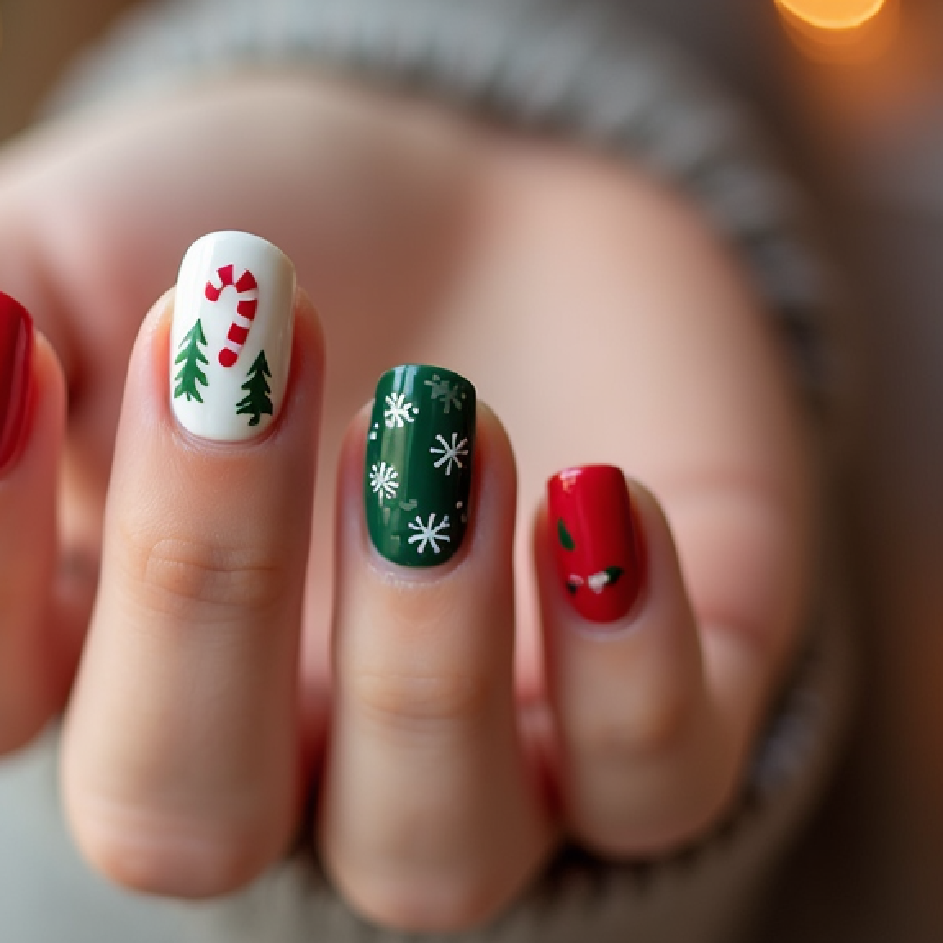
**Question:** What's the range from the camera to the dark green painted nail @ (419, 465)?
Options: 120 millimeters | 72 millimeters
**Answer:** 120 millimeters

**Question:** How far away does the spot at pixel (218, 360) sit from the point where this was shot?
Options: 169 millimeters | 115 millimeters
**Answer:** 115 millimeters

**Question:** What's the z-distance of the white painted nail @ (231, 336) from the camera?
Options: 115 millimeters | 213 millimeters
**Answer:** 115 millimeters

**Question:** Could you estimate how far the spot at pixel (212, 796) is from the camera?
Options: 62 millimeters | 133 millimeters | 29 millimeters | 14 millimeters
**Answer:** 133 millimeters

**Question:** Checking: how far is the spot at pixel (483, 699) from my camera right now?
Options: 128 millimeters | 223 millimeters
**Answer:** 128 millimeters

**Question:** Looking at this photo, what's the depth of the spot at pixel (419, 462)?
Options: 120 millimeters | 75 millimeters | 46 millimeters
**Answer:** 120 millimeters

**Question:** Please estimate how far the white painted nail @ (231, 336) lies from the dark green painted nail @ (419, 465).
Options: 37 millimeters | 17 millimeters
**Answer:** 17 millimeters

